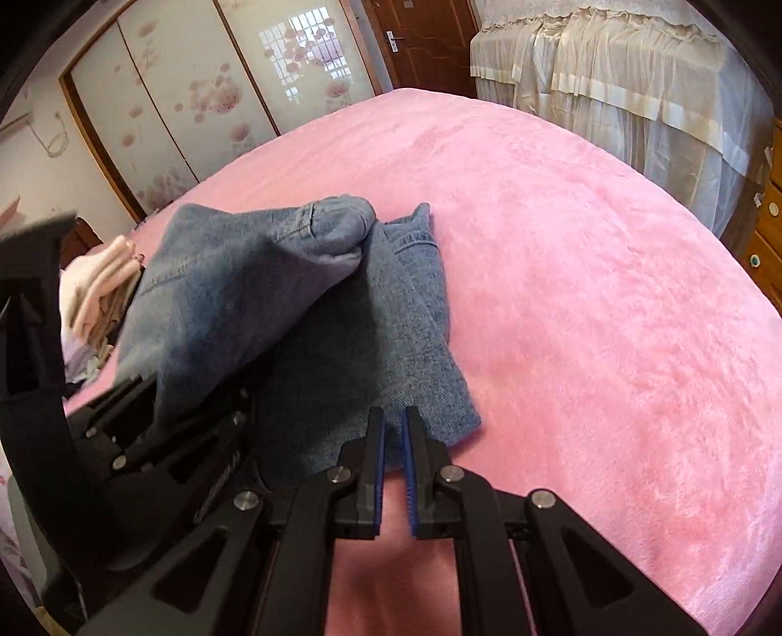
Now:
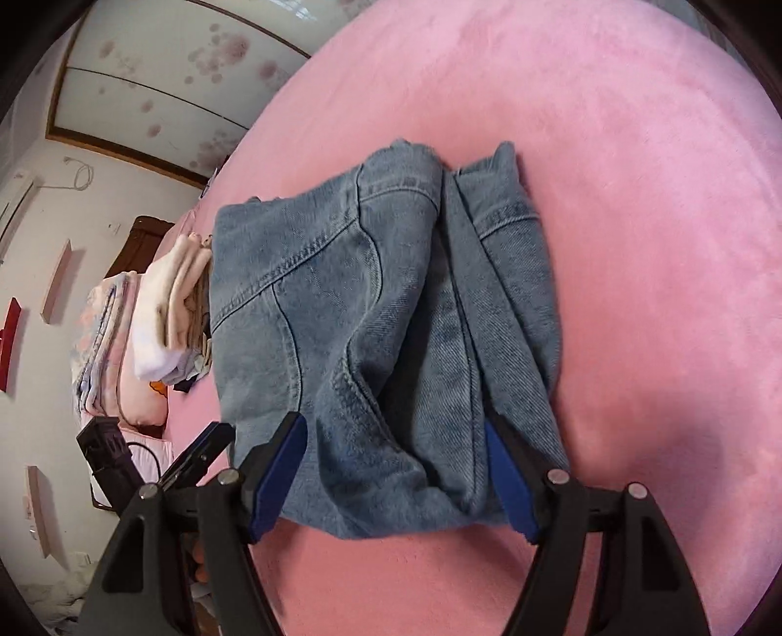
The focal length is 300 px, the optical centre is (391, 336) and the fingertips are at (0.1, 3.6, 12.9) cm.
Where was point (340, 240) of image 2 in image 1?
[290, 238]
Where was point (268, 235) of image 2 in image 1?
[226, 228]
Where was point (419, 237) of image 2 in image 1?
[353, 240]
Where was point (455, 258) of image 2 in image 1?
[375, 260]
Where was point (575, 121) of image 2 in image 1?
[477, 197]
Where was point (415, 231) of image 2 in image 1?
[352, 236]
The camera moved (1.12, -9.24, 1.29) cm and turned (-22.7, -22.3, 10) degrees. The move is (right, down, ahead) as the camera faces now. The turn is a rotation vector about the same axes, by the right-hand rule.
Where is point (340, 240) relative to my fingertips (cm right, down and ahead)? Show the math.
Match in image 1: (290, 238)
Lens distortion: small
With the camera's turn undone = (290, 238) rotated by (22.7, 22.3, -10) degrees = (373, 105)
Disparity in y = 105 − 240 = -135 px
Pixels from centre = 105 − 336 = -231 px
Depth = (focal length × move down − pixels from centre × move ahead) ÷ disparity = (300 × (-9.24) − (-231) × 1.29) ÷ (-135) = (-2772 − (-297.99)) ÷ (-135) = -2474.01 ÷ (-135) = 18.3 cm
Right of the camera ≈ -3.3 cm
Down from the camera ≈ -6.1 cm
Offset = (right, down, depth) − fingertips = (-3.3, -6.1, 18.3) − (0.1, 3.6, 12.9) = (-3.4, -9.7, 5.4) cm
Is that point where the fingertips would close? no
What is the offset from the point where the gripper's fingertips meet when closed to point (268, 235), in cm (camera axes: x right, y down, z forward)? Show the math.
Match in image 1: (226, 228)
Lens distortion: noticeable, but triangulation still works here
With the camera's turn undone = (226, 228) rotated by (22.7, 22.3, -10) degrees = (311, 119)
Disparity in y = 119 − 235 = -116 px
Pixels from centre = 119 − 336 = -217 px
Depth = (focal length × move down − pixels from centre × move ahead) ÷ disparity = (300 × (-9.24) − (-217) × 1.29) ÷ (-116) = (-2772 − (-279.93)) ÷ (-116) = -2492.07 ÷ (-116) = 21.5 cm
Right of the camera ≈ -9.9 cm
Down from the camera ≈ -8.0 cm
Offset = (right, down, depth) − fingertips = (-9.9, -8.0, 21.5) − (0.1, 3.6, 12.9) = (-10.0, -11.6, 8.6) cm
Is that point where the fingertips would close? no
